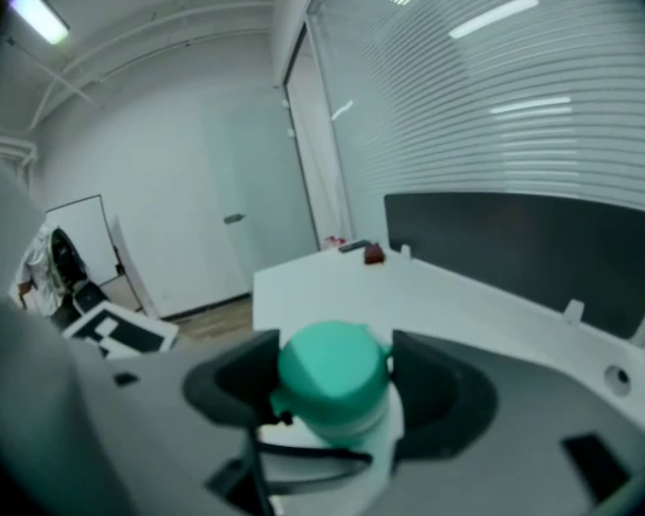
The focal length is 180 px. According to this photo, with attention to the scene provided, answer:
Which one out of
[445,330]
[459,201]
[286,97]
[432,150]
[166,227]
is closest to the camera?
[445,330]

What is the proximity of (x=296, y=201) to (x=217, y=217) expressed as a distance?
3.188 feet

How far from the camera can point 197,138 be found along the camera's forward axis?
1.543m

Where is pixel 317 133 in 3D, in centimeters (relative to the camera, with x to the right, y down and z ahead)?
(-7.0, -153.2, 188.1)

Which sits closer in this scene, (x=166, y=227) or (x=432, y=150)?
(x=432, y=150)

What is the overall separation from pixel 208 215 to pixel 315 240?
1307 mm

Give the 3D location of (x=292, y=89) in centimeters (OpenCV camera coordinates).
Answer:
(-39.9, -205.7, 161.3)

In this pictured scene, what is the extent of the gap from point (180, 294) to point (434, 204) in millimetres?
2723

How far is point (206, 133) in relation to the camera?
1.375 metres

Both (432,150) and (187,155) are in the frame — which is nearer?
(432,150)

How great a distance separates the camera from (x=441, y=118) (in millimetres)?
350

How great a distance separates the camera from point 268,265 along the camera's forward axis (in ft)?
6.460

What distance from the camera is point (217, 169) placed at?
4.996 feet

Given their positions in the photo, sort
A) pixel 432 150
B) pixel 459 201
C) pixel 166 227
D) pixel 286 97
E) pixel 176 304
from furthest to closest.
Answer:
pixel 176 304 > pixel 166 227 > pixel 286 97 > pixel 432 150 > pixel 459 201

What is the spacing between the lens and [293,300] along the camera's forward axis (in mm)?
569

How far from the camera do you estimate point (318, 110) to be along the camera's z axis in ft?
5.559

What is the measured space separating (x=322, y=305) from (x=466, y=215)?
0.478 meters

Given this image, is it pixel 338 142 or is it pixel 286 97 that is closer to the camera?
pixel 338 142

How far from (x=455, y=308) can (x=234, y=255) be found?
2.220m

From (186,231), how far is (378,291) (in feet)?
7.349

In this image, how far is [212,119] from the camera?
1.341 metres

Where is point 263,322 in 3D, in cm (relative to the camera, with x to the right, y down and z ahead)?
(-17.0, 18.7, 48.4)

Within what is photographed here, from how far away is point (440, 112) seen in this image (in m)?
0.344
